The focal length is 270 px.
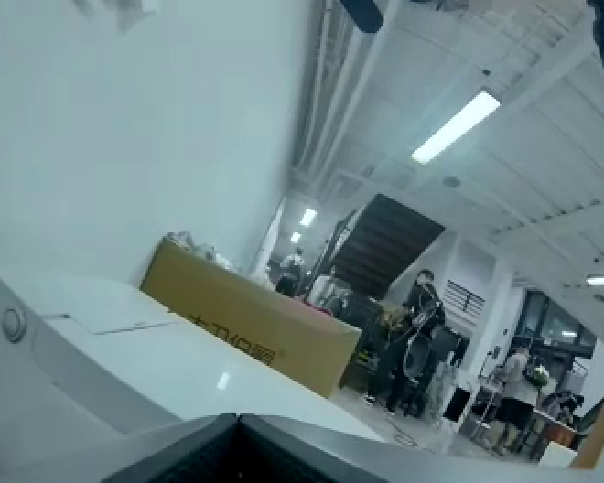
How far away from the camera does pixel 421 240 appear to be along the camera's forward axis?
4.37 meters

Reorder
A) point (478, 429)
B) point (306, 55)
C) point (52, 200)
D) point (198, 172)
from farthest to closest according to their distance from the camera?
1. point (478, 429)
2. point (306, 55)
3. point (198, 172)
4. point (52, 200)

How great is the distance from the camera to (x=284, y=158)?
2973mm

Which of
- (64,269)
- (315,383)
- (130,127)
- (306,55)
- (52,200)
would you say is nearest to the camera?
(52,200)

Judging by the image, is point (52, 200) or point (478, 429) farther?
point (478, 429)

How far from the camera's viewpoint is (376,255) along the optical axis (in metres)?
4.76

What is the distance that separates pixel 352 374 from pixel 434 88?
306.3 cm

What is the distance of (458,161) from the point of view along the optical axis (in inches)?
116.50

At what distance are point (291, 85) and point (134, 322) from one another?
6.565 ft

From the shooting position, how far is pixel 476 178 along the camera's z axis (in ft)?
10.00

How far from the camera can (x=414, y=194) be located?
383.2 centimetres

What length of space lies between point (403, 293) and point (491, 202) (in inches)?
79.42

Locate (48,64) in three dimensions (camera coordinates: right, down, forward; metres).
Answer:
(-0.358, -0.289, 0.278)

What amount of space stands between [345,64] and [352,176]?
6.189ft

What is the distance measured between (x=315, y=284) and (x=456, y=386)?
8.633 feet

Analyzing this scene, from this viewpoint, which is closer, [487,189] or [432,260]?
[487,189]

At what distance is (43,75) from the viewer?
277mm

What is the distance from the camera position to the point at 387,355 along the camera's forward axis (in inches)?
109.43

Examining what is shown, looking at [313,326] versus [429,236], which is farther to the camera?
[429,236]

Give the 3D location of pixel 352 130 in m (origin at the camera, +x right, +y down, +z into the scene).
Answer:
(0.604, -1.281, 3.221)

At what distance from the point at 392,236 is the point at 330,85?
8.959 feet

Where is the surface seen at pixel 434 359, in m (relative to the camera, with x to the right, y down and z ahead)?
(1.730, 1.428, 3.274)

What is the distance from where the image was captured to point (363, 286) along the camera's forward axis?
496.3 cm
